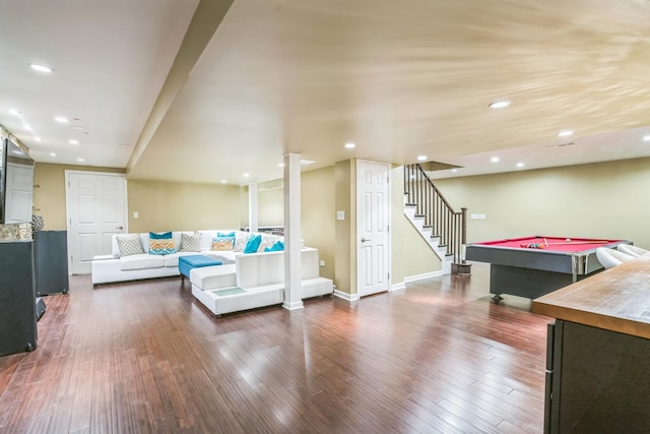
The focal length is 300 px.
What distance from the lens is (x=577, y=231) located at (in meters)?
6.52

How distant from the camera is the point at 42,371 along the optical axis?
2.55 meters

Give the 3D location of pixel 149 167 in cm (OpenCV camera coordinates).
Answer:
(-317, -90, 547)

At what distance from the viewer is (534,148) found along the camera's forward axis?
4.95m

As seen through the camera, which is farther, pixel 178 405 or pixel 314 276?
pixel 314 276

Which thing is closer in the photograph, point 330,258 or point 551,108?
point 551,108

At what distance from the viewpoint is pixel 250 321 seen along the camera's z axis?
3.76 meters

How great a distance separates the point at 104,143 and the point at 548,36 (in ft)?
18.5

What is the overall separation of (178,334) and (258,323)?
88 centimetres

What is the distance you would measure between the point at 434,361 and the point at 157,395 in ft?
7.36

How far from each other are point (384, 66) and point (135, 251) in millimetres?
6559

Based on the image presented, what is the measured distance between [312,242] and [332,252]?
2.15ft

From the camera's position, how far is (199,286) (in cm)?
447

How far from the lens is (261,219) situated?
10.2 metres

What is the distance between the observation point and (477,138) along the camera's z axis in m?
3.47

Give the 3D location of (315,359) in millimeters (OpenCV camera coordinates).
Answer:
(-88, 1294, 2750)

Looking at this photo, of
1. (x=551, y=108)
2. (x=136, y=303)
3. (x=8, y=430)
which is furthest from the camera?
(x=136, y=303)

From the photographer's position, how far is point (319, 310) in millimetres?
4207

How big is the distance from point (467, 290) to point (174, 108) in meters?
5.10

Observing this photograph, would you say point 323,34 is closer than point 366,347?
Yes

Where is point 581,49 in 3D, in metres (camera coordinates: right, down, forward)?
(1.34, -0.88, 1.58)

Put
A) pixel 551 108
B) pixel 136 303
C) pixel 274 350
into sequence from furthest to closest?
pixel 136 303
pixel 274 350
pixel 551 108

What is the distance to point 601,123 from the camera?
9.59 feet
